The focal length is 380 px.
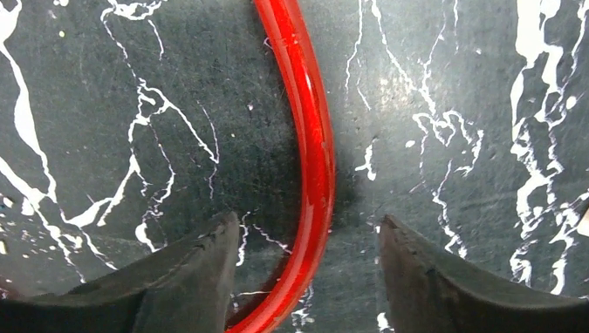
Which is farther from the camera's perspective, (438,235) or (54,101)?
(438,235)

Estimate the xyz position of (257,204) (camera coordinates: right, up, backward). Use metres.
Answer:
(-0.016, -0.016, -0.164)

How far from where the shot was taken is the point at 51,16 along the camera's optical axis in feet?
0.427

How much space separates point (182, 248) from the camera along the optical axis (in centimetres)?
10.1

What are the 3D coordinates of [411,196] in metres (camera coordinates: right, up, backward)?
(0.053, -0.014, -0.168)

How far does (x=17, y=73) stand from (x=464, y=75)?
166mm

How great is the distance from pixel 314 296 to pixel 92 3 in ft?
0.503

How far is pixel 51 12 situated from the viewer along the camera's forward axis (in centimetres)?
13.0

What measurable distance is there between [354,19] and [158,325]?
11.7 centimetres

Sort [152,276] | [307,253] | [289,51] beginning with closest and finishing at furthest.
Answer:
[152,276], [289,51], [307,253]

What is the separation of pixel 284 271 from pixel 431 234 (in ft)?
0.237

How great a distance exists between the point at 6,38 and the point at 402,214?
0.544 ft

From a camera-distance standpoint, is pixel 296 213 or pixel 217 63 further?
pixel 296 213

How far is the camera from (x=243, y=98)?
5.73 inches

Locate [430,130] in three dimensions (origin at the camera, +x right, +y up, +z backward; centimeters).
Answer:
(5.7, 1.5, -15.6)

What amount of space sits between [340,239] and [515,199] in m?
0.085

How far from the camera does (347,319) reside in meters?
0.194

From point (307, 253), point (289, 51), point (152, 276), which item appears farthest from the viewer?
point (307, 253)

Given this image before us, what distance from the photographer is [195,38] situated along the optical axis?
0.446ft

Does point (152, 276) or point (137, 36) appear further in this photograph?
point (137, 36)

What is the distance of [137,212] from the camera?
0.161 metres

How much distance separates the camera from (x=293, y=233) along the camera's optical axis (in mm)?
171

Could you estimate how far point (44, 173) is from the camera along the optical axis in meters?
0.151
